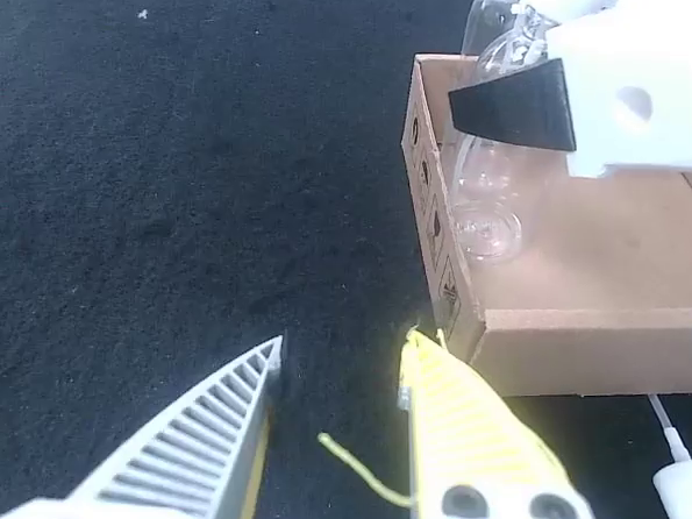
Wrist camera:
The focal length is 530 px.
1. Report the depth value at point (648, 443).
19.4 centimeters.
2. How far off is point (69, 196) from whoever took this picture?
23.9 centimeters.
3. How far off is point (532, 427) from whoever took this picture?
19.5 centimeters.
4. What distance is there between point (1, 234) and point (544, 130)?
21.7 centimeters.
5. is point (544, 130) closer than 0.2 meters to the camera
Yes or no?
Yes.
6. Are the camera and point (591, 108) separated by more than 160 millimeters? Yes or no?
No.
